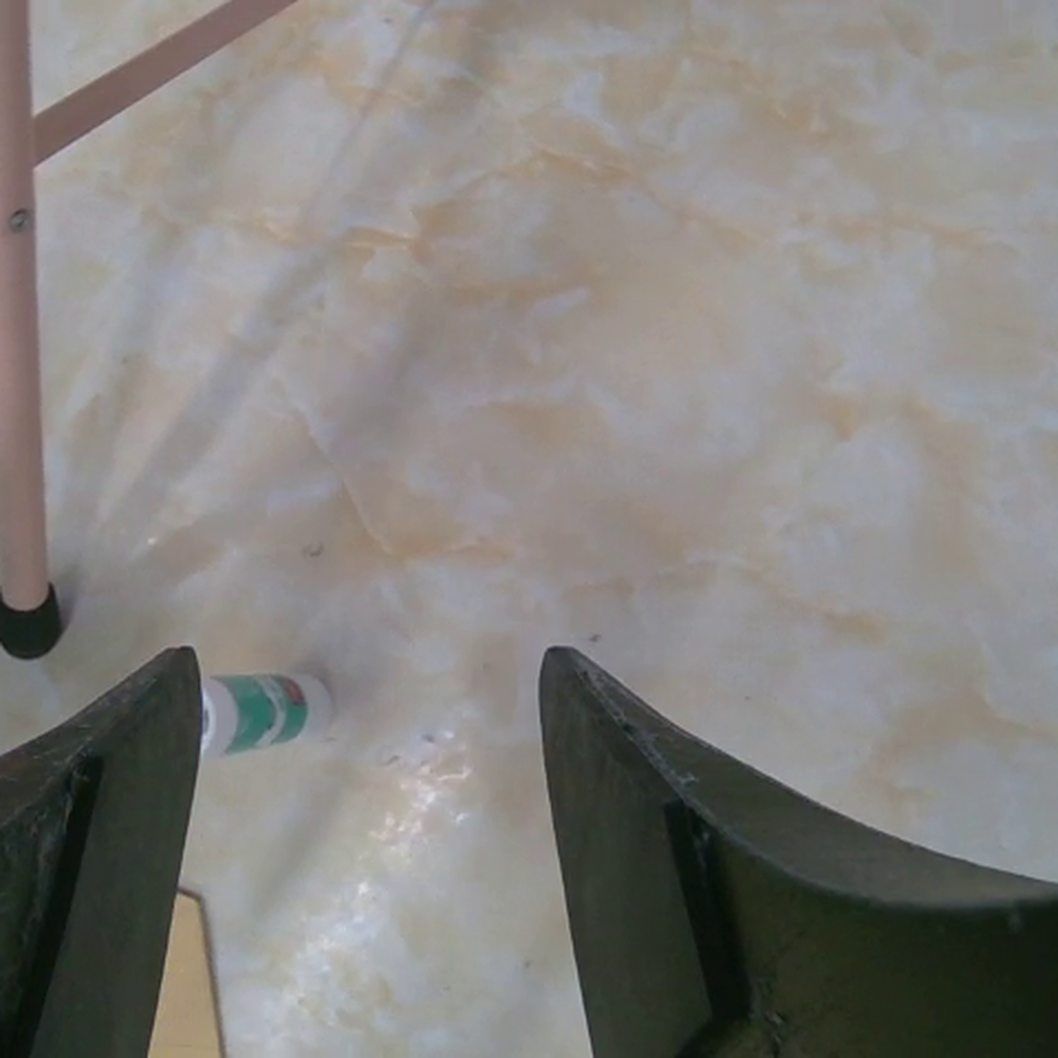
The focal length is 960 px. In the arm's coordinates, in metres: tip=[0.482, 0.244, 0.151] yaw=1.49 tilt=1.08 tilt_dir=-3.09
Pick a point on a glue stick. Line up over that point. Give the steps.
Glue stick: at (261, 710)
Spot straight below the gripper: (482, 693)
Error right in the image ≈ -0.050 m
Error up in the image ≈ -0.006 m
Image right, in the arm's axes = (cos(yaw), sin(yaw)) = (cos(1.49), sin(1.49)) = (0.081, 0.997)
Image up, in the arm's axes = (-sin(yaw), cos(yaw)) = (-0.997, 0.081)
Move = error right * image right + error up * image up = -0.050 * (0.081, 0.997) + (-0.006) * (-0.997, 0.081) = (0.002, -0.050) m
New position = tip + move = (0.482, 0.244) + (0.002, -0.050) = (0.484, 0.194) m
Distance to move = sqrt(0.002^2 + (-0.050)^2) = 0.050 m
Already lined up (within 0.02 m)? 0.050 >= 0.02, so no
